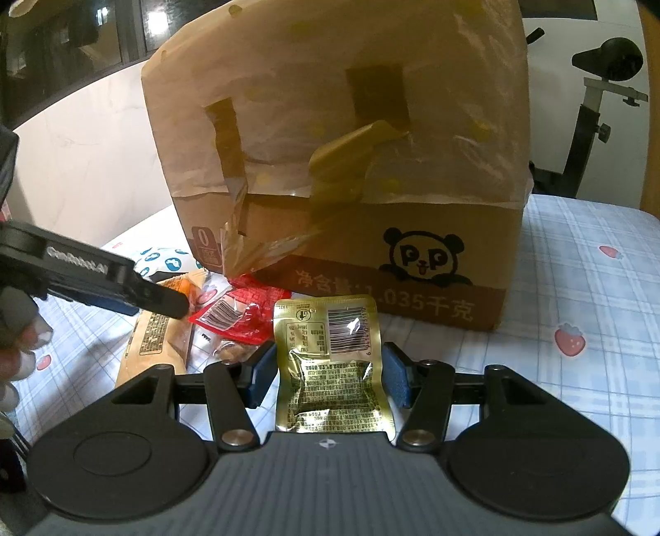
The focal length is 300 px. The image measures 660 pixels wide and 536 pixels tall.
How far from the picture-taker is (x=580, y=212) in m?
0.308

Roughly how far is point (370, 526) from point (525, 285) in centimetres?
23.7

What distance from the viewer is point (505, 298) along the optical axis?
0.538ft

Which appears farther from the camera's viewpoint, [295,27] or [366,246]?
[366,246]

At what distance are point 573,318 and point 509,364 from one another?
0.075m

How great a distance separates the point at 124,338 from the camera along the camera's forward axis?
0.766ft

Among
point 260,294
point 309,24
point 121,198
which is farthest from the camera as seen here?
point 121,198

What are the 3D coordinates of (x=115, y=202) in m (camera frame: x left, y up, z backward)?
(0.846, 0.275, -1.007)

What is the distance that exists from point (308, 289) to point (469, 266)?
12.6 cm

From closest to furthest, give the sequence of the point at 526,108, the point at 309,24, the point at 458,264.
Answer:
the point at 526,108, the point at 309,24, the point at 458,264

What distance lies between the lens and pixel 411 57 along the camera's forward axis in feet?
0.381

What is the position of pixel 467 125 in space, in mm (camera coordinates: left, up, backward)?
(-66, 69, -123)

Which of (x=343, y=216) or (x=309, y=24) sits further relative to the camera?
(x=343, y=216)

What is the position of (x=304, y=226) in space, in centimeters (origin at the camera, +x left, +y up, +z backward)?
(1.5, 3.0, -20.5)

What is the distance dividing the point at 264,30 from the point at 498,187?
15.7cm

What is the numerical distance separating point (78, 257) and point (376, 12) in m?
0.182

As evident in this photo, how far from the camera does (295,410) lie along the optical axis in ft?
0.386

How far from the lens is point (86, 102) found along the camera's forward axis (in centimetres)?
78.8

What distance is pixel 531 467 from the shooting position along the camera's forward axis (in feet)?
0.128

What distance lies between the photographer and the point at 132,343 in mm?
184

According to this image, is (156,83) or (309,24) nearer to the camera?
(309,24)

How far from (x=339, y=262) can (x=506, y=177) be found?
0.402ft

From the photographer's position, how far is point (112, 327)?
0.252 metres
